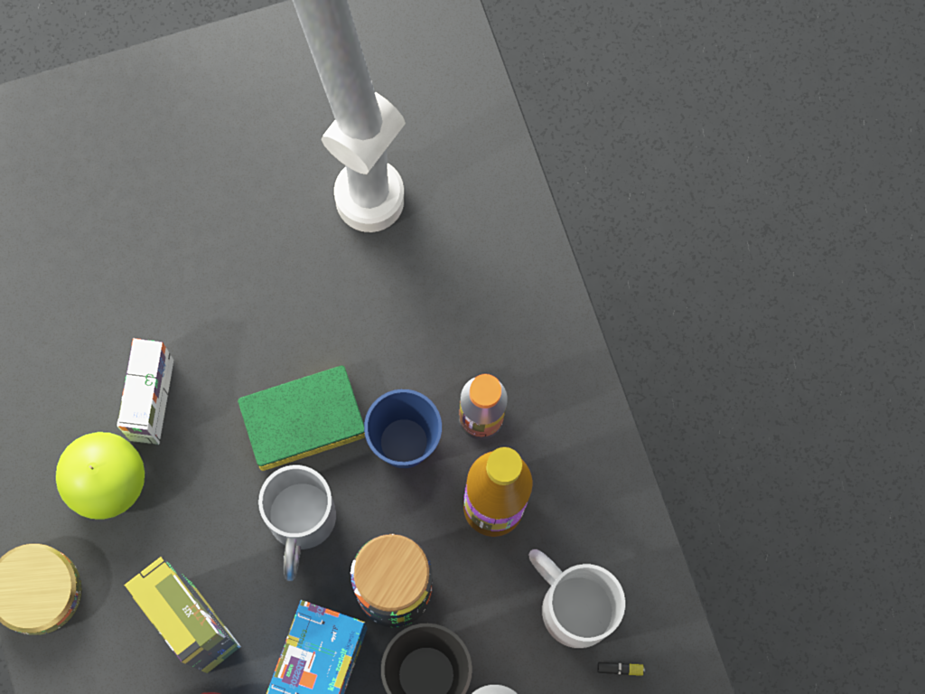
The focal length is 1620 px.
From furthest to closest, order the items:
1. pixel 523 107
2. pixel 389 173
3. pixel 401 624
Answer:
pixel 523 107
pixel 389 173
pixel 401 624

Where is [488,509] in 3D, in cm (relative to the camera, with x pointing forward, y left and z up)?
(146.8, -2.3, -14.7)

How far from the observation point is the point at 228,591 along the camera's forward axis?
62.52 inches

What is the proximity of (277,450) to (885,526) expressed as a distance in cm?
102.4

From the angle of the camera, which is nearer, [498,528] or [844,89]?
[498,528]

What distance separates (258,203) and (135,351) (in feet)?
0.722

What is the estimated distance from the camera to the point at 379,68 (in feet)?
5.680

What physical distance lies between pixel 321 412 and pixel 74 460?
0.242 meters

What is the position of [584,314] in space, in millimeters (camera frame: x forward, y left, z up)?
(1667, -126, 33)

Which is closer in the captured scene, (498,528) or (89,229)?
(498,528)

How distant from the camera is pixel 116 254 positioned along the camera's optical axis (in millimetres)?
1672

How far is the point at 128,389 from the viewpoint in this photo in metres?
1.562

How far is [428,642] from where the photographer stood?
155.3 cm

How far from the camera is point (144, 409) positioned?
1558mm

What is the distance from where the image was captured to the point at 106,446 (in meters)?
1.549

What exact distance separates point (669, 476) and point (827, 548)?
23.9 cm

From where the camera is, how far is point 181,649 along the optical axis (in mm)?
1404
